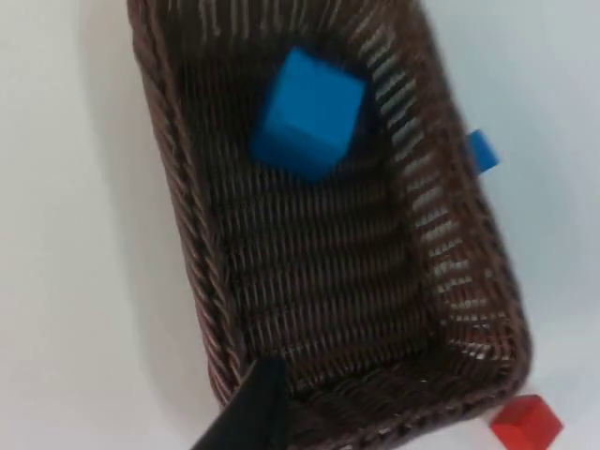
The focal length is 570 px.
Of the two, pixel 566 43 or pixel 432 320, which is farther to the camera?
pixel 566 43

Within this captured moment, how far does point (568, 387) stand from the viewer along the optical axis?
42.2 cm

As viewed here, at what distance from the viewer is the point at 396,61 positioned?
390mm

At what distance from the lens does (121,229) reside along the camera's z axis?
1.142 feet

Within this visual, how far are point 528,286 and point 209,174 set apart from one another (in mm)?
251

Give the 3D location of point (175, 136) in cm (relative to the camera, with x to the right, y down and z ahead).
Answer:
(-6.6, -5.1, 29.9)

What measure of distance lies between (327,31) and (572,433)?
0.333m

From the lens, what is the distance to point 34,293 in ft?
1.061

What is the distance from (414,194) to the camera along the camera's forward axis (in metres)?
0.391

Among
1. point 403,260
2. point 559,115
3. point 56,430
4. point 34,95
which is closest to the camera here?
point 56,430

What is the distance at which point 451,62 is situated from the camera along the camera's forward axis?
0.469 meters

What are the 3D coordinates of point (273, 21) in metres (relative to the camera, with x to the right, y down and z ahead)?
(-0.020, -0.142, 0.384)

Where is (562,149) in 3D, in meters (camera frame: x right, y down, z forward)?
(0.217, -0.072, 0.485)

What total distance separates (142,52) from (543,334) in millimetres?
335

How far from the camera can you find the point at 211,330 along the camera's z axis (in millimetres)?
281

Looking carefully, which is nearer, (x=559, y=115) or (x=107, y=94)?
(x=107, y=94)

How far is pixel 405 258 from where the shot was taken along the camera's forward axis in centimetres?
39.9

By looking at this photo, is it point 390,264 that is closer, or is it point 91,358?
point 91,358

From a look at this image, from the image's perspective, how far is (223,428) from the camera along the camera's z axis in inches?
4.47

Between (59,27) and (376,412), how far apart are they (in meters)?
0.304

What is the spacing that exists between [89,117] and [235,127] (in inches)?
3.56

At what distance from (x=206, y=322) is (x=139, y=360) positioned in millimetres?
75

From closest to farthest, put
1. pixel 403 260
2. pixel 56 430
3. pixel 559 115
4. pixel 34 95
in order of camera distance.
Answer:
pixel 56 430, pixel 34 95, pixel 403 260, pixel 559 115
